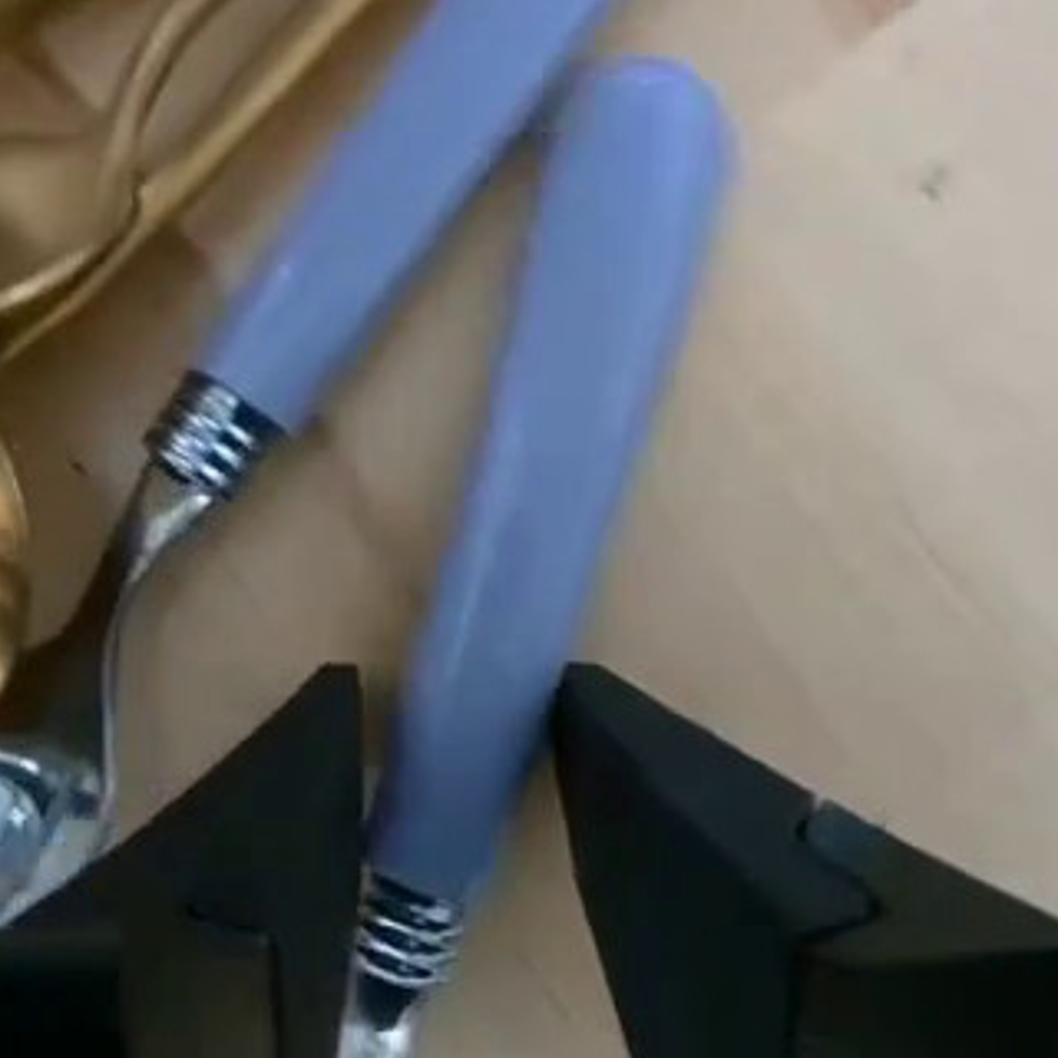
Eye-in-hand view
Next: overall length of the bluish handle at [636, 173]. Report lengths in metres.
0.077 m.
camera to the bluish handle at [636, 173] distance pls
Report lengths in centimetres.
9.4 cm.
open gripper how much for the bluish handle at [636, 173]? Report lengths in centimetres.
1.3 cm.
